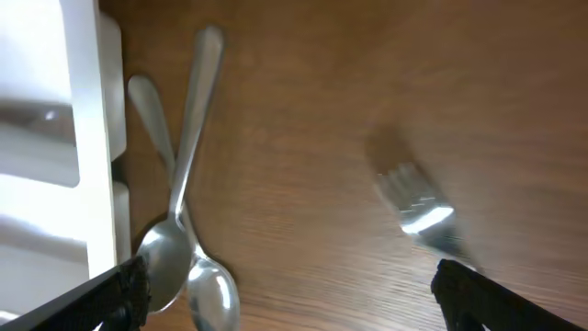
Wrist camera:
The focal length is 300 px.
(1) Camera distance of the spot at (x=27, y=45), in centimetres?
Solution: 19.4 centimetres
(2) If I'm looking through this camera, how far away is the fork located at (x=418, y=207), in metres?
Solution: 0.176 metres
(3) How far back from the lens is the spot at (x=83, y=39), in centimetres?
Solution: 12.7 centimetres
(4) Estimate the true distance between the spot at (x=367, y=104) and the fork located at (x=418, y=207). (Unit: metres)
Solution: 0.068 metres
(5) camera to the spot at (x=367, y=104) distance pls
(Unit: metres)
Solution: 0.166 metres
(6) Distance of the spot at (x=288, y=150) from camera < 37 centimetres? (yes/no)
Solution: yes
